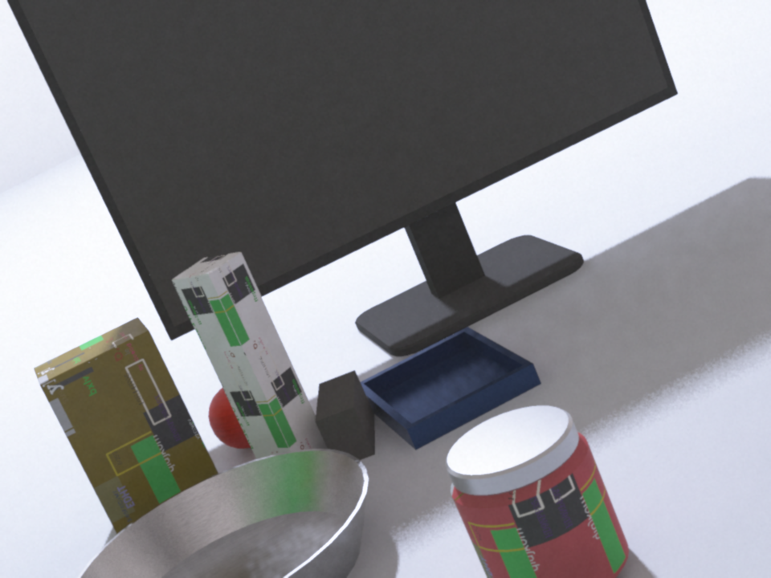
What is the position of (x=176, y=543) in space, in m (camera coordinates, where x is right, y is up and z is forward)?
(-0.168, -0.204, 1.120)

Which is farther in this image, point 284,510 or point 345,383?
point 345,383

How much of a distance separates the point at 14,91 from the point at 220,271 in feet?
9.204

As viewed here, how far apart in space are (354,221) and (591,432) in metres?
0.430

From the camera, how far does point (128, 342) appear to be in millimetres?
1169

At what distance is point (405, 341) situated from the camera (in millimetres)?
1368

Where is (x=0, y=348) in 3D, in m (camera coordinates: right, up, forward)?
(-0.569, -0.088, 2.067)

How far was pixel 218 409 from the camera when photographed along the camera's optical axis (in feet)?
4.170

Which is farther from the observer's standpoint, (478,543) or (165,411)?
(165,411)

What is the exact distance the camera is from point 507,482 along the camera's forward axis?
0.815m

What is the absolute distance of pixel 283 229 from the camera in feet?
4.519

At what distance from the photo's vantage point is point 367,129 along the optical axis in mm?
1384

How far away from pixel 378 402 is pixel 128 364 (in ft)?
0.713

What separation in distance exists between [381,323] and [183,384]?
0.254 m

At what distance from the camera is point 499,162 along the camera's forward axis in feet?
4.693

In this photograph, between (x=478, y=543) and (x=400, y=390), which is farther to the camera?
(x=400, y=390)

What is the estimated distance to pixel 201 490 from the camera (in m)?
1.138
